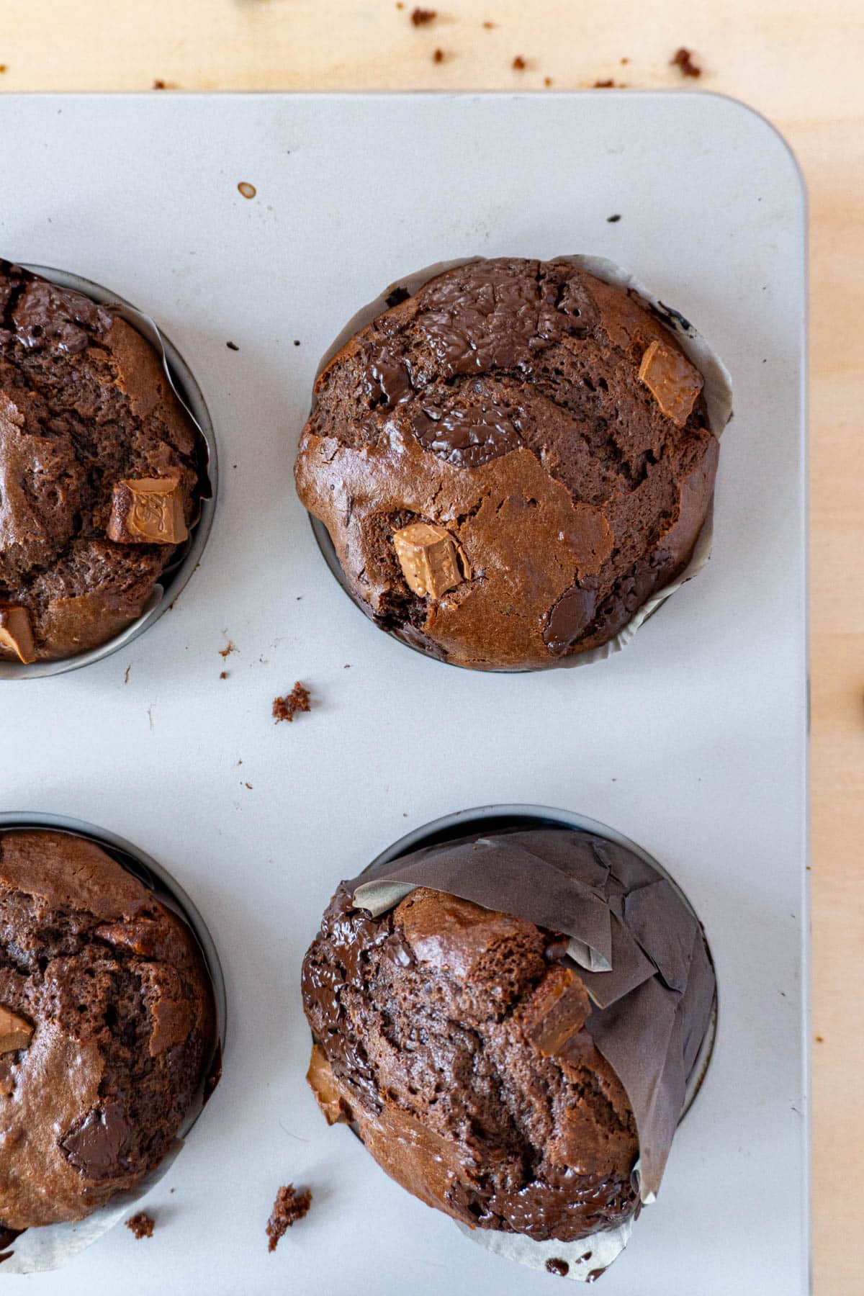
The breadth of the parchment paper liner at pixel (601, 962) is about 0.07 meters.
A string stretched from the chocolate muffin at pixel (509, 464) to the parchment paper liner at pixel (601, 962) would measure 0.08 meters.
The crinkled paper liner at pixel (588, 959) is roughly 0.07 meters across.
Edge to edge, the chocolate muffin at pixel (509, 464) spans 0.07 meters.
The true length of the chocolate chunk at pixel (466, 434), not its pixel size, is 0.02 meters.
